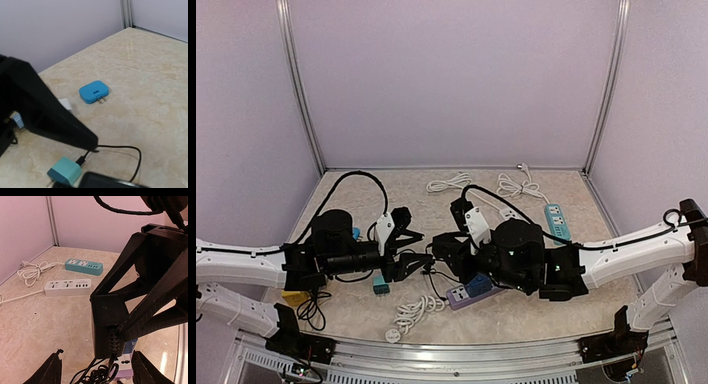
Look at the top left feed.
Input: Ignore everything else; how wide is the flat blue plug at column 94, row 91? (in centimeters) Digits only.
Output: 7
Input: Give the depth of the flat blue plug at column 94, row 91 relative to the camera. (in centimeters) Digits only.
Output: 49
